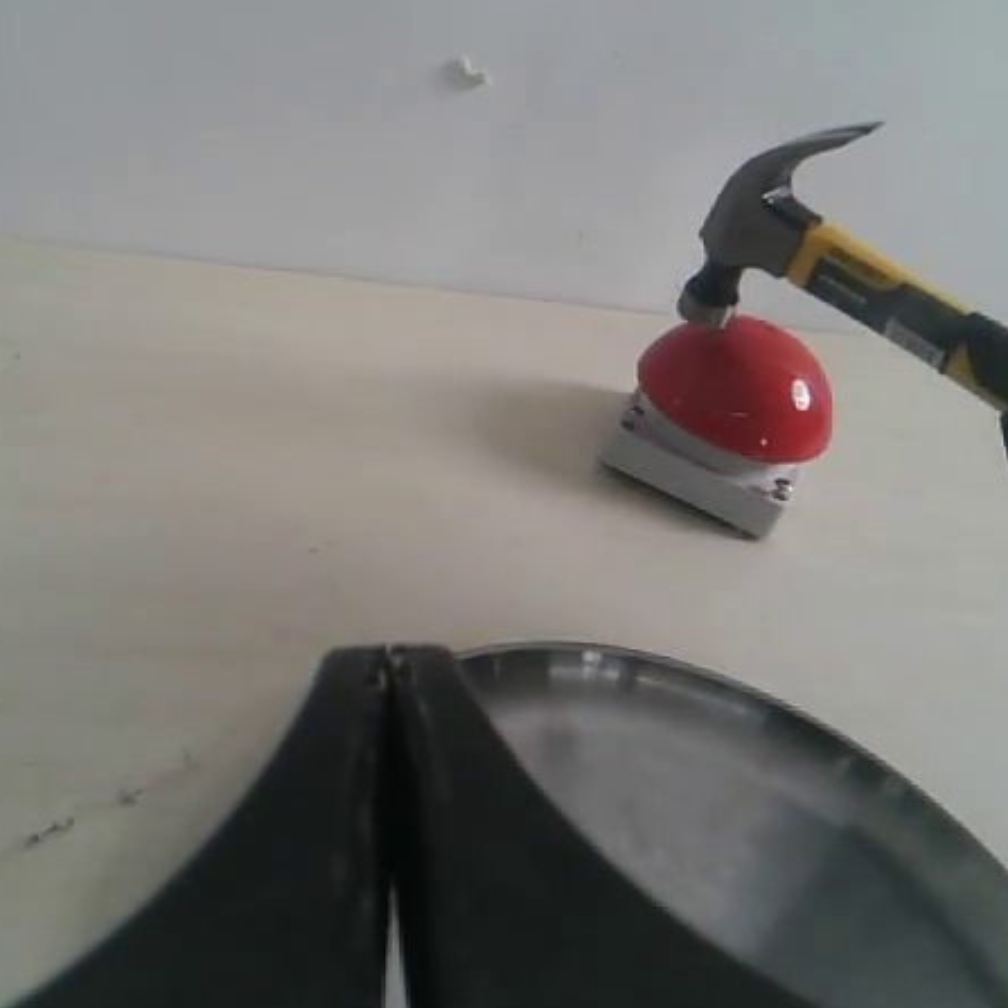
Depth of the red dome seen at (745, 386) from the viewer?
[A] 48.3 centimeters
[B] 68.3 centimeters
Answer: [A]
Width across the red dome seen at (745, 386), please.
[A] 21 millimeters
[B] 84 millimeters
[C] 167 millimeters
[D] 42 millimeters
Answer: [B]
